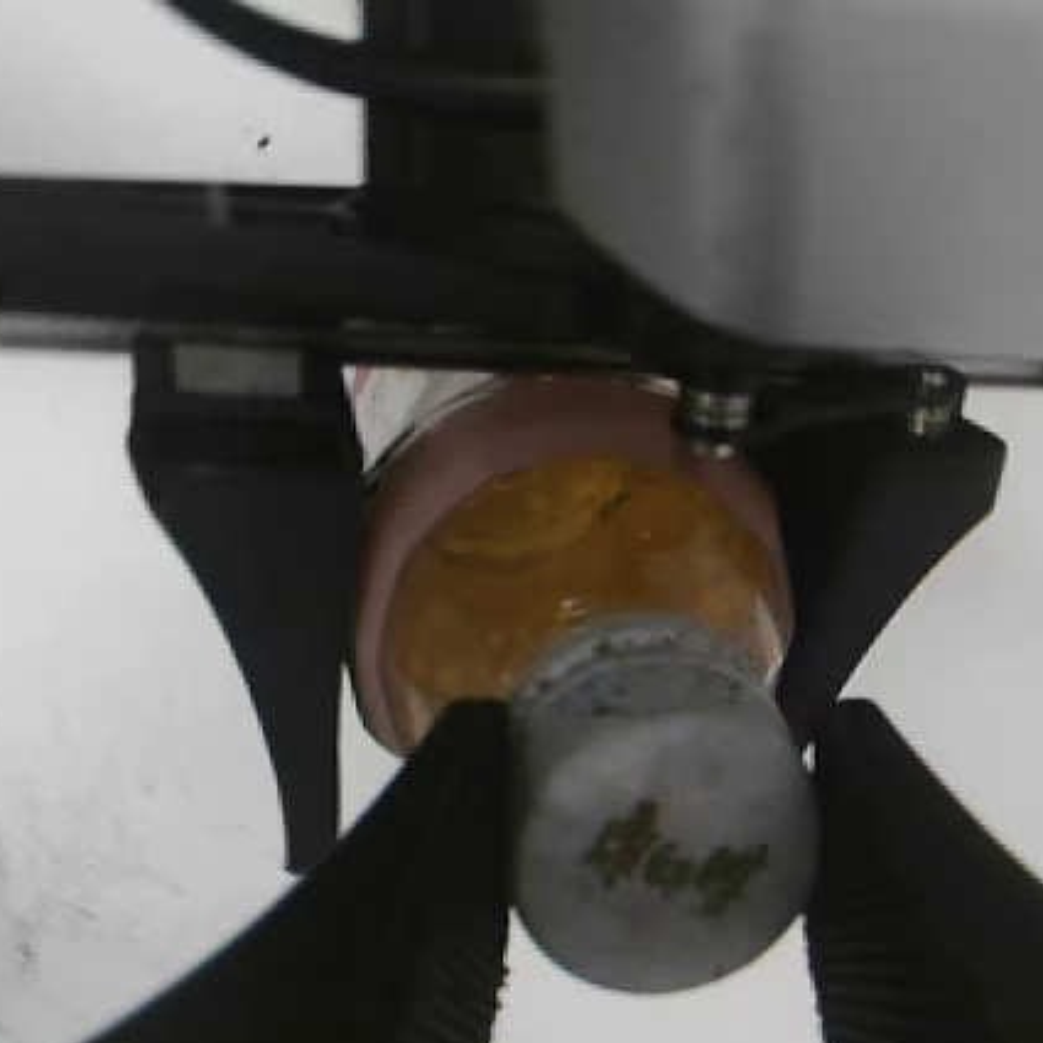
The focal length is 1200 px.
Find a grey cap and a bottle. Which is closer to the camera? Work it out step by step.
Grey cap: pixel (666, 808), depth: about 9.7 cm
Bottle: pixel (575, 570), depth: about 12.9 cm
Compare the depths: 9.7 < 12.9
Answer: grey cap
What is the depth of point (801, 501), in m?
0.163
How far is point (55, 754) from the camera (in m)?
0.305
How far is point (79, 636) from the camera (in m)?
0.299
